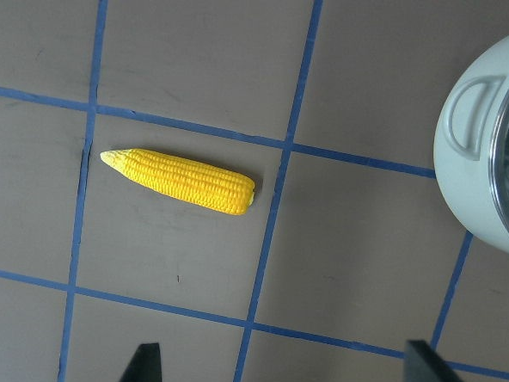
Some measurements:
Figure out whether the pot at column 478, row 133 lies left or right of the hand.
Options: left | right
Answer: right
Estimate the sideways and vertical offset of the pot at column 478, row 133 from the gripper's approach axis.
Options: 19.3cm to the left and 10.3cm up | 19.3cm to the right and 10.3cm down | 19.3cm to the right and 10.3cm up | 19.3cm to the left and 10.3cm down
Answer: 19.3cm to the right and 10.3cm up
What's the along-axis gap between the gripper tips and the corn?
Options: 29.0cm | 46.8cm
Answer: 29.0cm
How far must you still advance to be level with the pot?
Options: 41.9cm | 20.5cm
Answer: 20.5cm
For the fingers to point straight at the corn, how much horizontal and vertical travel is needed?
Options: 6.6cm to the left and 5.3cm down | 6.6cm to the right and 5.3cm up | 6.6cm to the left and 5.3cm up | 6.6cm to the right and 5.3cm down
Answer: 6.6cm to the left and 5.3cm up
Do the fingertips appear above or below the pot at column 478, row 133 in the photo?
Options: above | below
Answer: below
